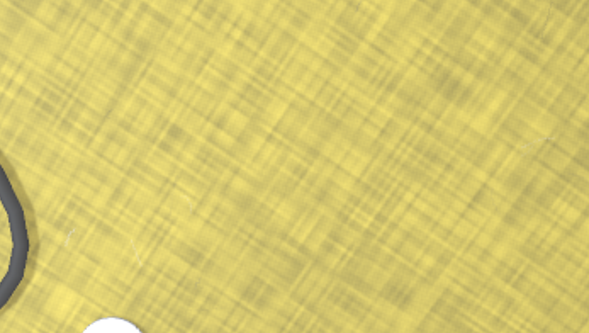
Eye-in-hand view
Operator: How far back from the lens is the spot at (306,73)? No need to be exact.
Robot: Depth: 30 centimeters.
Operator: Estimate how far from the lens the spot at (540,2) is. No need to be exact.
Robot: The camera is 31 centimeters from the spot at (540,2).
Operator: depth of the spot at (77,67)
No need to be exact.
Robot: It's roughly 29 centimeters from the lens.
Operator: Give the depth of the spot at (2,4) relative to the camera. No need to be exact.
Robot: Looks like 29 centimeters.
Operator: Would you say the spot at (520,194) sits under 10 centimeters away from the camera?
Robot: no
